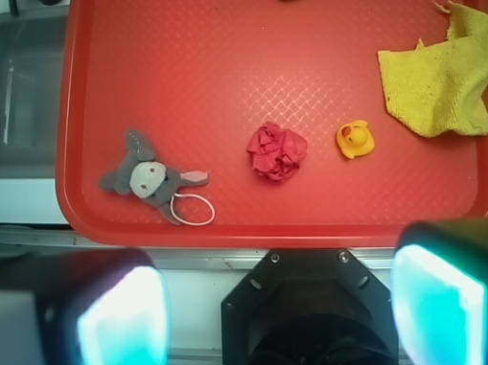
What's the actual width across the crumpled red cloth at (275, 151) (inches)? About 1.9 in.
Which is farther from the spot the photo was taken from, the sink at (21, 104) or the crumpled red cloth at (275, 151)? The sink.
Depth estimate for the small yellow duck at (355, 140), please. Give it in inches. About 11.4 in.
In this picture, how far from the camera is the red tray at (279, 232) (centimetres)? About 29.2 cm.
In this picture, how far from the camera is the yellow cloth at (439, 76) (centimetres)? About 29.5 cm.
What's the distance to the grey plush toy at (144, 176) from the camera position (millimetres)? About 281 mm.
